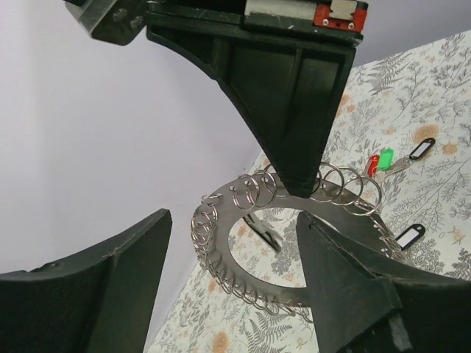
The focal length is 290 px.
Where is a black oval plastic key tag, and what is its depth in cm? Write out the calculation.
Location: (427, 143)
Edge pixels: (412, 159), (432, 138)
Span in pixels = √((432 - 412)² + (159 - 138)²) = 29 px
Actual span ≈ 4.7 cm
Depth = focal length · actual span / span in pixels = 290 · 4.7 / 29 = 47.0 cm
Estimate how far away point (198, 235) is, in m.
0.210
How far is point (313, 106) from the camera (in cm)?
14.1
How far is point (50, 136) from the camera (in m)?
0.611
